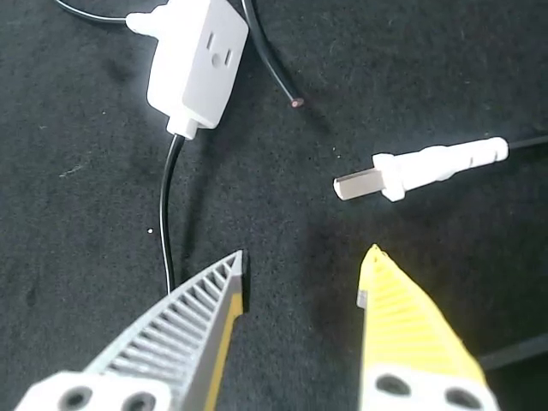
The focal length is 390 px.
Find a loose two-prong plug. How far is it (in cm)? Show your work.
Pixel: (419, 166)
Endpoints: (333, 185), (503, 160)
Apparent size = √((503 − 333)² + (185 − 160)²) = 172 px
Physical size ≈ 5.7 cm
Depth = focal length × physical size / apparent size = 390 × 5.7 / 172 = 12.9 cm
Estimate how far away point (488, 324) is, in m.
0.12
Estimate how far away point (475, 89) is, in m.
0.14
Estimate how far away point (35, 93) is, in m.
0.22
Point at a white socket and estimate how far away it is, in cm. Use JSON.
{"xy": [193, 63], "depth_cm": 14.9}
